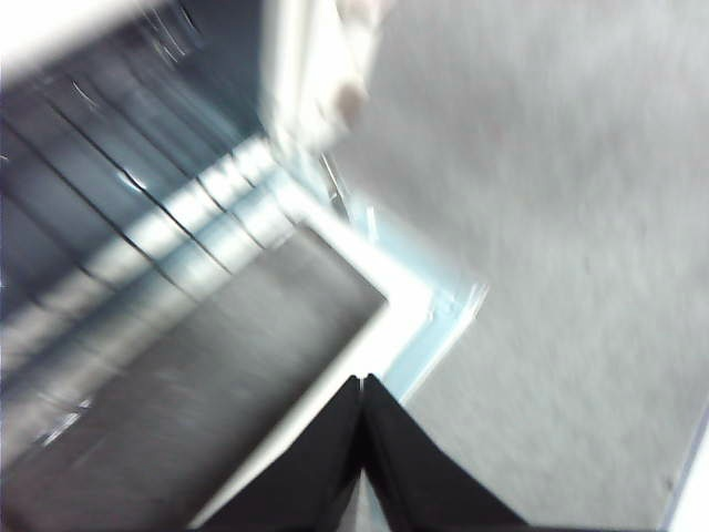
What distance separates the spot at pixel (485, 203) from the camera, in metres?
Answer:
~0.414 metres.
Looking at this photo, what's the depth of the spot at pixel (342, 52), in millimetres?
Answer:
~293 millimetres.
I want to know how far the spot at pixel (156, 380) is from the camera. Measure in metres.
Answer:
~0.303 metres.
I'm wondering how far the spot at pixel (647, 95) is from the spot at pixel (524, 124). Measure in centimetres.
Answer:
~15.9 centimetres.
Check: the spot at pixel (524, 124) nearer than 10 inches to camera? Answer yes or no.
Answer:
No.
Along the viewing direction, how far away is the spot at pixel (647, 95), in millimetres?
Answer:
~515 millimetres.
